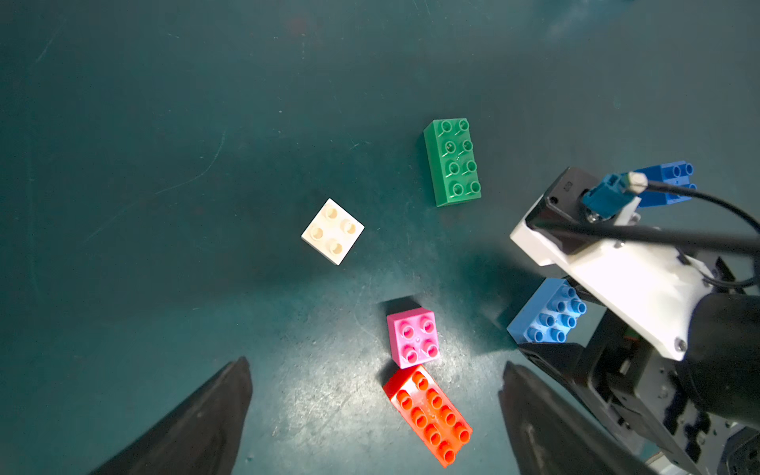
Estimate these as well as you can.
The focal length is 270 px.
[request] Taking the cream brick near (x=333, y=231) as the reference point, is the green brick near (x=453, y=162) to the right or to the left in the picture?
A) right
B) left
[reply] A
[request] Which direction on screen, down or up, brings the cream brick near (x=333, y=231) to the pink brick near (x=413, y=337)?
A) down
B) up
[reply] A
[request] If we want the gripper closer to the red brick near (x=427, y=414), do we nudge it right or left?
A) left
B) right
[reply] B
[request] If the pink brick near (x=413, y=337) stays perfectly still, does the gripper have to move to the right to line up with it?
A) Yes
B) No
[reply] A
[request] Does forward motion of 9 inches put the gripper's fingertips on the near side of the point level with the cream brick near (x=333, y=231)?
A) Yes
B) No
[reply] B
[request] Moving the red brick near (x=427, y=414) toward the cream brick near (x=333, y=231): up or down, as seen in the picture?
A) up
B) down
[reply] A
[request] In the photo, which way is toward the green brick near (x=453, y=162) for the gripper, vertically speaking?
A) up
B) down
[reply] A
